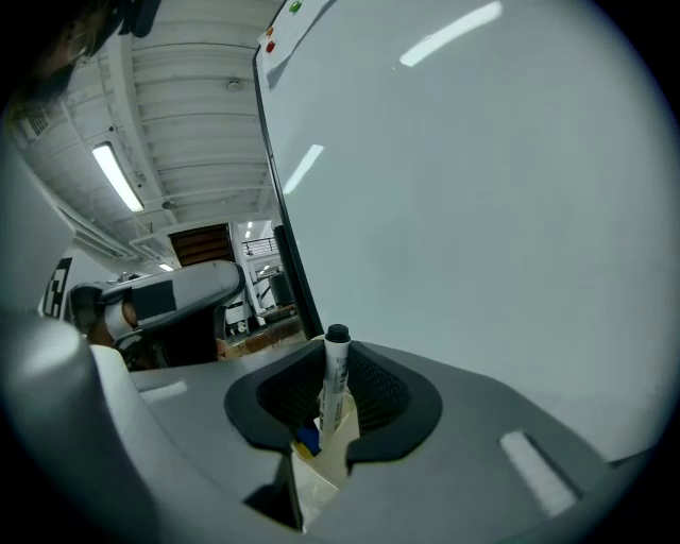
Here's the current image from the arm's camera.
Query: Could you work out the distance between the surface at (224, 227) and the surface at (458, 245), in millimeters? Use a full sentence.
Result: A straight line from the surface at (224, 227) to the surface at (458, 245) would be 3789 millimeters long.
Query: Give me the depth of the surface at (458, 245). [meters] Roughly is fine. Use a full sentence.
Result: The estimated depth of the surface at (458, 245) from the camera is 0.08 meters.
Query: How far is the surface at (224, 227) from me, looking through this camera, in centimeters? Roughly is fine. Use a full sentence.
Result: The z-distance from the camera to the surface at (224, 227) is 284 centimeters.
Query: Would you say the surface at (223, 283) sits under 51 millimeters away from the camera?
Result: No
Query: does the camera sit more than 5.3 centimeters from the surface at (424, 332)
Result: Yes
